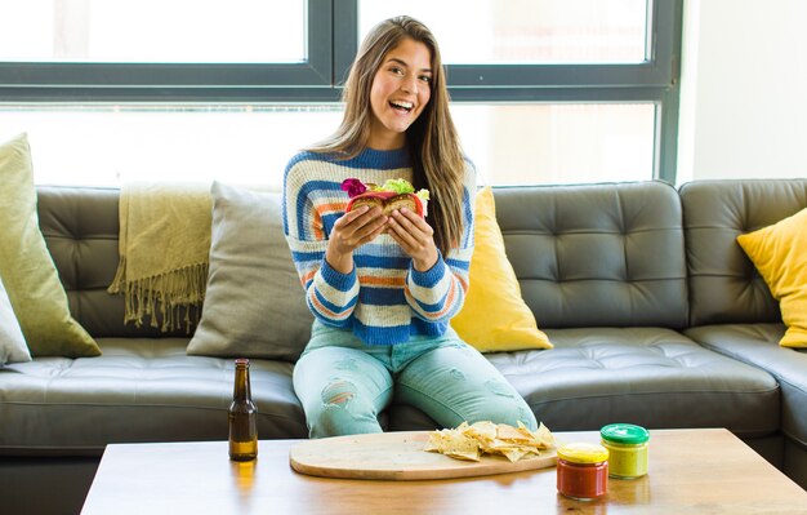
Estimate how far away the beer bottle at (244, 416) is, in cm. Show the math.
Endpoints: (242, 358), (242, 461)
True span ≈ 17.5 cm
Span in the image = 461 − 358 = 103 px
Focal length ≈ 1030 px
Distance = focal length × true span / span in the image = 1030 × 17.5 / 103 = 175.0 cm
